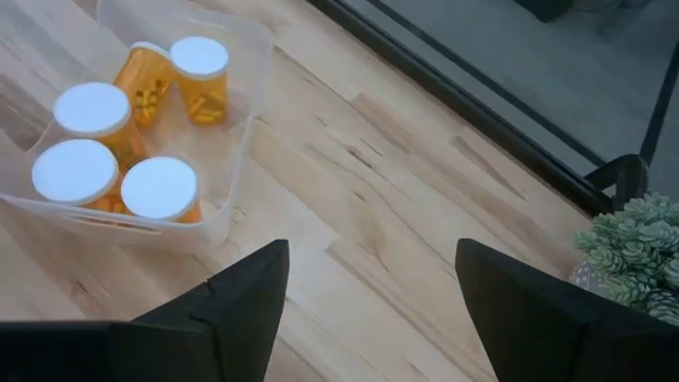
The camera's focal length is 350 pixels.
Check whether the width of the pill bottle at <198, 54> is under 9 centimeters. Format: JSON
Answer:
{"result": true}
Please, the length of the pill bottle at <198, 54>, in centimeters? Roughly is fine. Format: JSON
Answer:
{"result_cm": 8}
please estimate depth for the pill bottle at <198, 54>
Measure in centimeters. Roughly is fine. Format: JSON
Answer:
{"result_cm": 28}
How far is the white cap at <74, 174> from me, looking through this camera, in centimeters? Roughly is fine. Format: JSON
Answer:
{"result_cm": 21}
